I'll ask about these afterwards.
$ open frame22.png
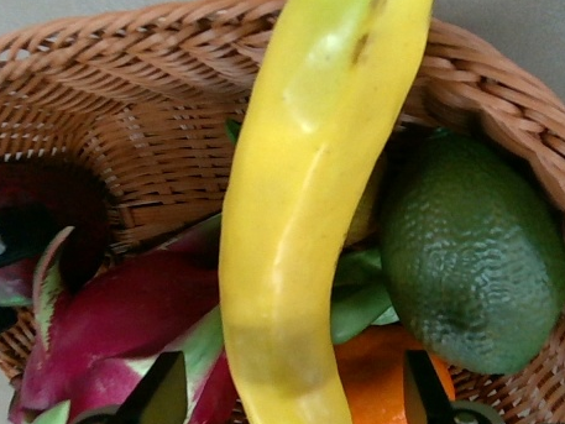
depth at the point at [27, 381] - 9 in
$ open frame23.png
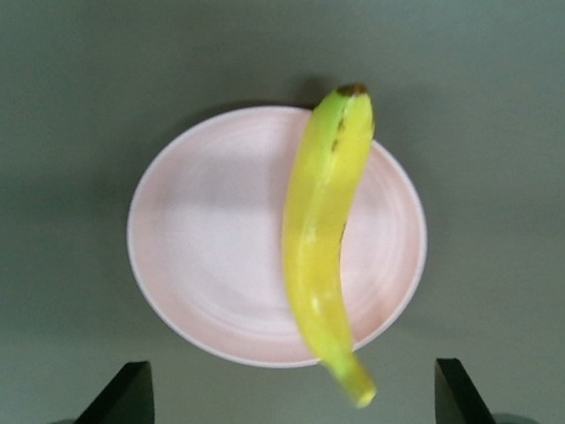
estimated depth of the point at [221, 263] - 14 in
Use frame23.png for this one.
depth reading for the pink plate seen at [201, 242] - 13 in
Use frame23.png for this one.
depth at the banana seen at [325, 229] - 11 in
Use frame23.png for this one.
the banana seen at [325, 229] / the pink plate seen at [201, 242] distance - 4 in
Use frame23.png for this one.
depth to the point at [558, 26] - 11 in
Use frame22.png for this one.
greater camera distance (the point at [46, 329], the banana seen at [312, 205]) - the point at [46, 329]
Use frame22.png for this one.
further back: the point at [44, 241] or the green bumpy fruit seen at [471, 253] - the point at [44, 241]
